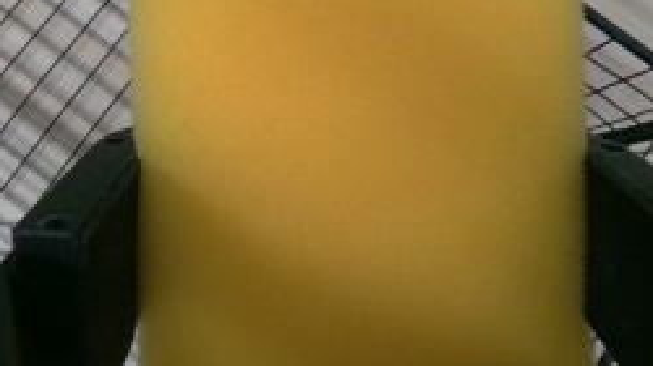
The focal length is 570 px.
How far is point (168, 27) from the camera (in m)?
0.081
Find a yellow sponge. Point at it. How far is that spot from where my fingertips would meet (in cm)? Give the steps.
Where the fingertips would meet: at (341, 150), depth ≈ 11.2 cm
Yellow sponge: at (356, 19), depth ≈ 8.0 cm
Ahead = object depth − fingertip depth = 8.0 − 11.2 = -3.2 cm
Right of the fingertips ≈ 0.0 cm
Down from the fingertips ≈ -2.0 cm
Distance = √(ahead² + right² + down²) = √((-3.2)² + 0.0² + (-2.0)²) = 3.8 cm
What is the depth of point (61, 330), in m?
0.066
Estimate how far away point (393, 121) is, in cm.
8.0
